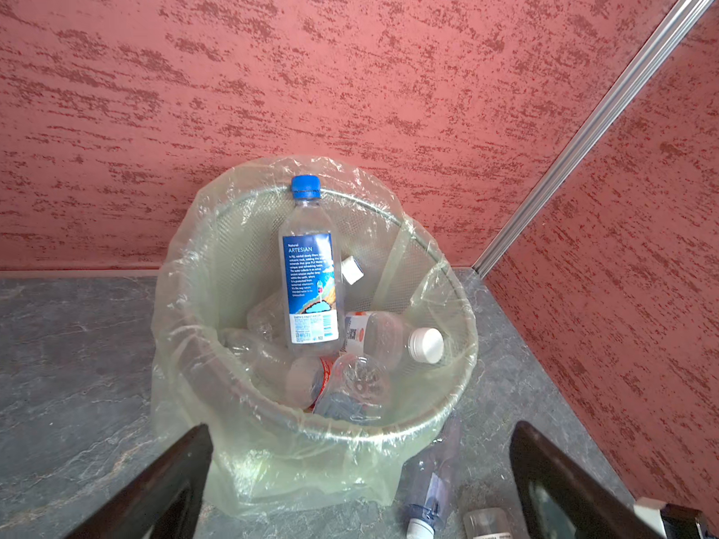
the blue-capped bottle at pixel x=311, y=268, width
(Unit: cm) 6.1
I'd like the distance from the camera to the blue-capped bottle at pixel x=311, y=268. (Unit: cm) 30.6
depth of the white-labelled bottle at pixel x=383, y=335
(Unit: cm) 33.0
